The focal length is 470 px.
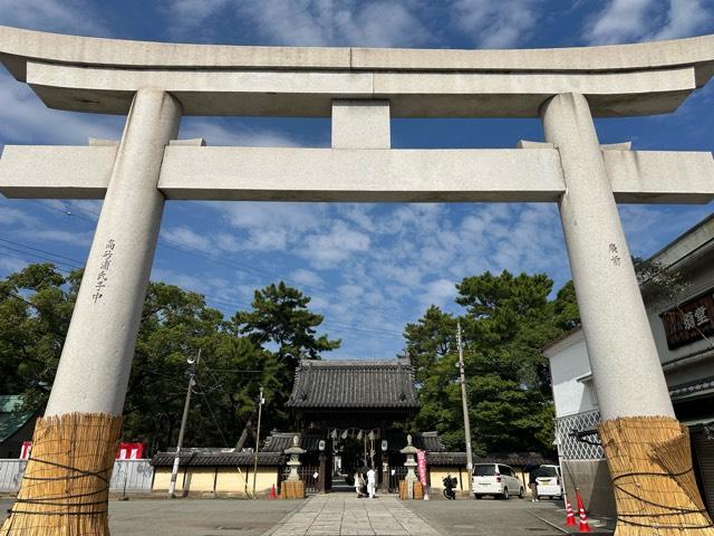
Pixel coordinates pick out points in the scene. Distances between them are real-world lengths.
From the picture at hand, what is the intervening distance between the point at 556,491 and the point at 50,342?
92.7 feet

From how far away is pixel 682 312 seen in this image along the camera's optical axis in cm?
829

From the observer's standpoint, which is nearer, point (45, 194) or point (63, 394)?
point (63, 394)

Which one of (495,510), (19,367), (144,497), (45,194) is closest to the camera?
(45,194)

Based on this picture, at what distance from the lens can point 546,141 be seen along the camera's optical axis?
629cm

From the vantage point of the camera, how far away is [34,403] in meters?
28.7

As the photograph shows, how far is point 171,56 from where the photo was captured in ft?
20.0

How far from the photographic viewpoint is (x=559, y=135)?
595 centimetres

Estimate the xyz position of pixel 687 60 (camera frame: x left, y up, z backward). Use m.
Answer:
(-4.23, 2.64, -6.00)

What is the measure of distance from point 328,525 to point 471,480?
41.4ft

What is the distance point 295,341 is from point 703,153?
3797 cm

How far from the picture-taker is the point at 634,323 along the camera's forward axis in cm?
493

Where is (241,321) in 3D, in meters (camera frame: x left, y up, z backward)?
(10.05, -4.61, -40.91)

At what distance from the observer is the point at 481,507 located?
1573cm

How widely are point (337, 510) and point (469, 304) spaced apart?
2658 cm

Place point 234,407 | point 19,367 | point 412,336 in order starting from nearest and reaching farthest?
point 19,367
point 234,407
point 412,336

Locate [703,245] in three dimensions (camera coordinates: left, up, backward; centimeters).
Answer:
(-546, 36, -741)

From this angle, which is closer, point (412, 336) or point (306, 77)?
point (306, 77)

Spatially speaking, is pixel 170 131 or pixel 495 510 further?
pixel 495 510

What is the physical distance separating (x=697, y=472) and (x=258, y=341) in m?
36.4

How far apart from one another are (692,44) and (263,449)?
2599 cm

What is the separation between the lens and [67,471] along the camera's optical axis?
432 centimetres

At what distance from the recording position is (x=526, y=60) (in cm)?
619
